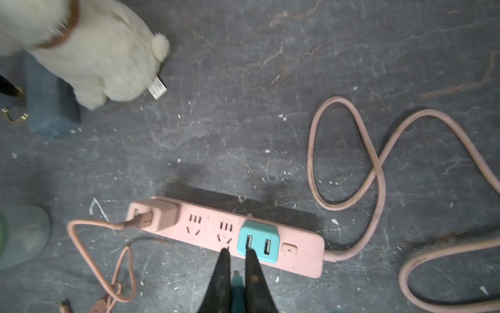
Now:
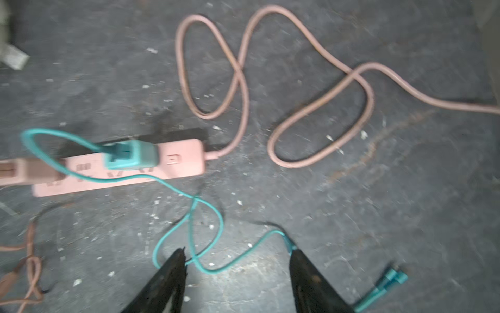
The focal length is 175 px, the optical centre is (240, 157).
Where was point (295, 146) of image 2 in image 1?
[430, 280]
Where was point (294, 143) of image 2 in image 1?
[430, 277]
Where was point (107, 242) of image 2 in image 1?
[188, 298]
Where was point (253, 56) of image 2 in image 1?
[395, 157]
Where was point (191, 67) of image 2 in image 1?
[320, 147]
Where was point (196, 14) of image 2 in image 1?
[342, 97]
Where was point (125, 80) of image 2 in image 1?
[249, 138]
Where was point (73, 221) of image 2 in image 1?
[162, 260]
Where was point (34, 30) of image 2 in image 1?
[180, 68]
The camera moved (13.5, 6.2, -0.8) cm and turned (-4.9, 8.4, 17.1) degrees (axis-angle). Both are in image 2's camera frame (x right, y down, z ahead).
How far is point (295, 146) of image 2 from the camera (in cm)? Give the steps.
Same point in image 1: (430, 280)
Lens distortion: small, but non-square pixels can throw off triangulation
Depth by eye: about 24.6 cm
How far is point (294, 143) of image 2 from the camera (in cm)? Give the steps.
Same point in image 1: (430, 277)
Lens distortion: small, but non-square pixels can throw off triangulation
Depth by eye: about 24.6 cm
